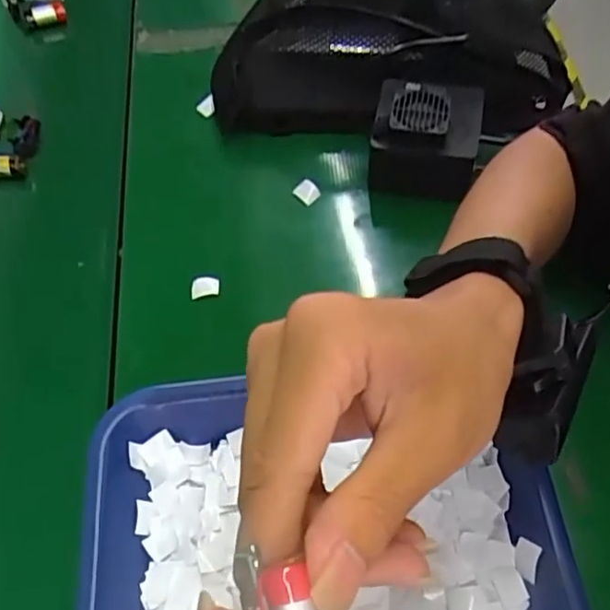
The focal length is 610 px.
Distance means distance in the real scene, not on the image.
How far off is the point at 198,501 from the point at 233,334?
0.157m

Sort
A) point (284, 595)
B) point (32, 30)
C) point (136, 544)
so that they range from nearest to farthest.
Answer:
point (284, 595)
point (136, 544)
point (32, 30)

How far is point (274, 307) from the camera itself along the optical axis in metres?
0.468

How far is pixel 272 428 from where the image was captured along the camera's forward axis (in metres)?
0.155

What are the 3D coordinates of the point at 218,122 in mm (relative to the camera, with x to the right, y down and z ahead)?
(-69, -147, 524)

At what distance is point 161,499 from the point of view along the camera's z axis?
350mm

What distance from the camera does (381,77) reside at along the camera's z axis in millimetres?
505

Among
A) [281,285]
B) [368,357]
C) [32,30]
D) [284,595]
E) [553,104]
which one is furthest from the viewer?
[32,30]

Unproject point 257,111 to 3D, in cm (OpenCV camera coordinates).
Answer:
(-3.7, -15.4, 51.7)

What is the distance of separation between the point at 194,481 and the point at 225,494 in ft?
0.073

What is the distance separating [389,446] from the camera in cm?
16.4

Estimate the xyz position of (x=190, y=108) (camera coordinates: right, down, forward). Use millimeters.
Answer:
(-98, -167, 557)

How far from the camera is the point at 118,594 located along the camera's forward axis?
309 millimetres

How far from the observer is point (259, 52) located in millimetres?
501

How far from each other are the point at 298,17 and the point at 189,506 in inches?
14.17

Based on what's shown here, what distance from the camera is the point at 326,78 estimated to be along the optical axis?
511 millimetres

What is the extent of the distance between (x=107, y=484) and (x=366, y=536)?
0.777 ft

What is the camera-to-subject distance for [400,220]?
1.578ft

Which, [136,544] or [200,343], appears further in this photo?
[200,343]

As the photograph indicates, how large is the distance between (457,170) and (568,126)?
0.095m

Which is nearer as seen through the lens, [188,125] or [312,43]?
[312,43]

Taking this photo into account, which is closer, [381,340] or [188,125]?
[381,340]

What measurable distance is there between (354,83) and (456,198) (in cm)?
12.9
